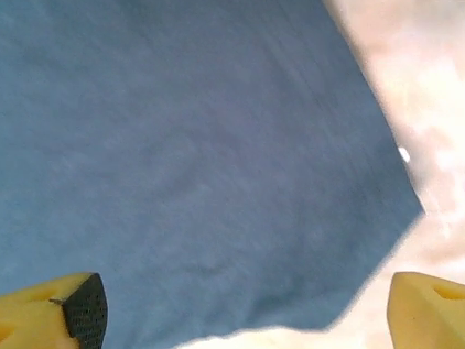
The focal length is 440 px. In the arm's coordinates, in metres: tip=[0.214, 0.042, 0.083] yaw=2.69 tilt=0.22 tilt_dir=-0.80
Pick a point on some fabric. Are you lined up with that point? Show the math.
Fabric: at (141, 108)
Going straight down, the gripper lands at: (286, 150)
Gap right in the image ≈ -0.057 m
Gap up in the image ≈ 0.014 m
Image right, in the arm's axes = (cos(yaw), sin(yaw)) = (cos(2.69), sin(2.69)) = (-0.900, 0.436)
Image up, in the arm's axes = (-sin(yaw), cos(yaw)) = (-0.436, -0.900)
Move = gap right × image right + gap up × image up = -0.057 × (-0.900, 0.436) + 0.014 × (-0.436, -0.900) = (0.045, -0.037) m
Target = tip + move = (0.214, 0.042) + (0.045, -0.037) = (0.259, 0.005) m
Length of the move = √(0.045² + (-0.037)²) = 0.058 m
Lined up (within 0.02 m)? 0.058 ≥ 0.02, so no
